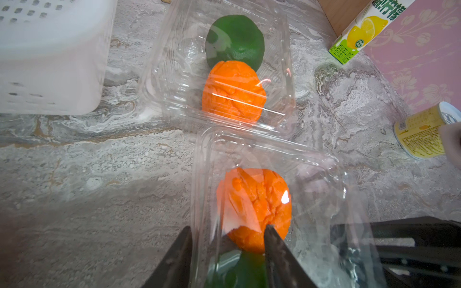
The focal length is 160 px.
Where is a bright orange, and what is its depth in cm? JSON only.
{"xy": [234, 93], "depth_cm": 14.8}
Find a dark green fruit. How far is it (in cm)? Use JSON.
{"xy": [234, 37], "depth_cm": 17.5}
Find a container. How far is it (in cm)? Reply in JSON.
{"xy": [176, 71], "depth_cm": 20.4}
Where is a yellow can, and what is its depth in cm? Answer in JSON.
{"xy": [416, 132], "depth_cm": 27.2}
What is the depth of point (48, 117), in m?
0.14
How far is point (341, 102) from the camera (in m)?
0.29
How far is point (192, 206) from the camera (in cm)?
15.1
